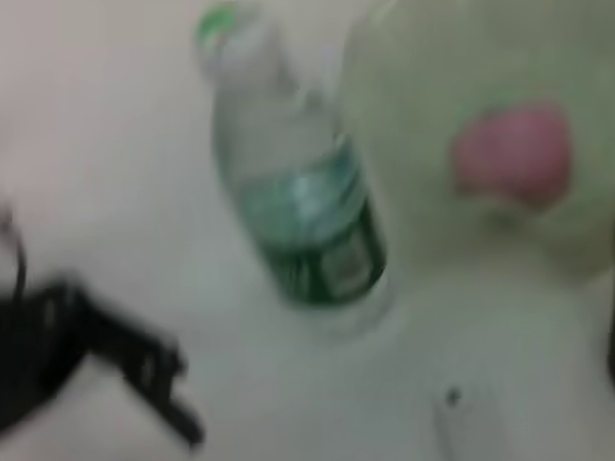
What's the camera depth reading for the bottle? ~33.1 centimetres
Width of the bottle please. ~5.4 centimetres
